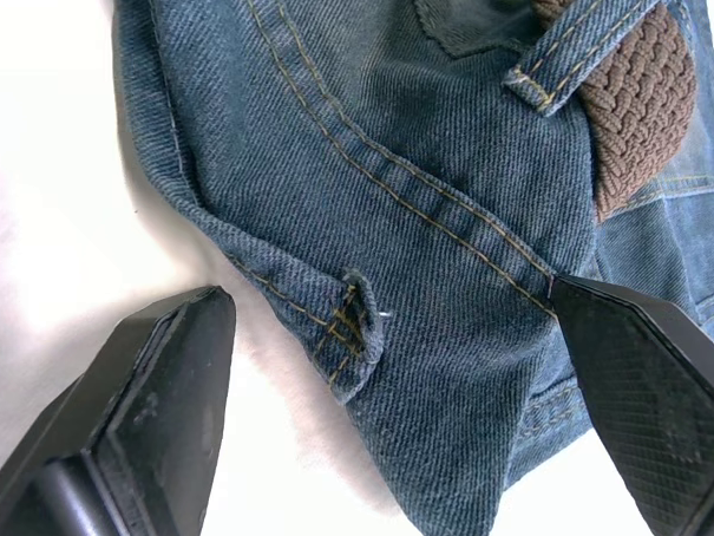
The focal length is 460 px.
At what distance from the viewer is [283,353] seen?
0.106 meters

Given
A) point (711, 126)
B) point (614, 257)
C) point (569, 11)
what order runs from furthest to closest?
1. point (711, 126)
2. point (614, 257)
3. point (569, 11)

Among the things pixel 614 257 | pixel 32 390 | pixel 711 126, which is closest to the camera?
pixel 32 390

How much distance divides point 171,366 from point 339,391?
0.039 metres

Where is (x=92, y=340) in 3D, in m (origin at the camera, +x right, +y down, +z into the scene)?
(-0.050, 0.014, 0.086)

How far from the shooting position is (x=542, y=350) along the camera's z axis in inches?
4.15

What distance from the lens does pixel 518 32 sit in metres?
0.118

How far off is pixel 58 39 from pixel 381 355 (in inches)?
3.54

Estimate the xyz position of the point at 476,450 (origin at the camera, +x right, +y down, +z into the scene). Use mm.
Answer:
(25, 39, 98)

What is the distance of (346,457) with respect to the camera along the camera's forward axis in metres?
0.109

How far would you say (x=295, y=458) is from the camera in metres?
0.102

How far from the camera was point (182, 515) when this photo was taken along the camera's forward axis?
6.8 centimetres

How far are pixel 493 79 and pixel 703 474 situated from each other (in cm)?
8.9

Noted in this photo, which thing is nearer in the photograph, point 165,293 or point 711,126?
point 165,293

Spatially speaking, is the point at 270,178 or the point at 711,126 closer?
the point at 270,178

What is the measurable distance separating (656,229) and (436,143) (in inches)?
4.39

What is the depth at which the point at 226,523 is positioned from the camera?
92 mm

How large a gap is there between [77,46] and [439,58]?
85 millimetres

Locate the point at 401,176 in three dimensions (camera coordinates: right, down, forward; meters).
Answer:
(0.010, -0.022, 0.108)

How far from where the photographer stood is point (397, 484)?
0.317 feet

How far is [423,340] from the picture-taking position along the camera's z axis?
0.101 m

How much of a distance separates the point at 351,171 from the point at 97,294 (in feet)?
0.194

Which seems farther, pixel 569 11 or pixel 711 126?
pixel 711 126
